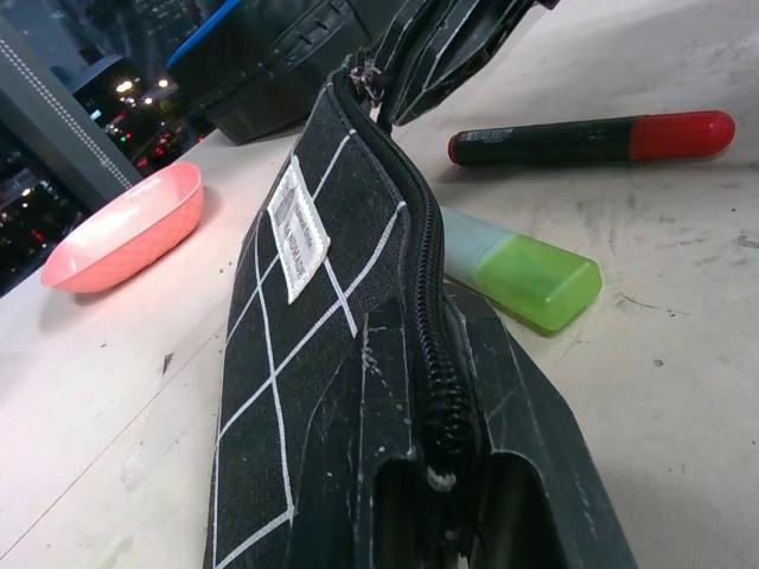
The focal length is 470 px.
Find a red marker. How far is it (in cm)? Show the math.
Position in the image: (593, 139)
Opposite edges: (449, 152), (734, 131)
Apparent size = √((734 - 449)² + (152 - 131)²) = 286 px
Real size ≈ 12.1 cm
Distance = focal length · real size / apparent size = 470 · 12.1 / 286 = 19.9 cm
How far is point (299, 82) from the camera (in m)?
0.424
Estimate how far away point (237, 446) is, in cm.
14.9
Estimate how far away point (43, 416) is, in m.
0.266
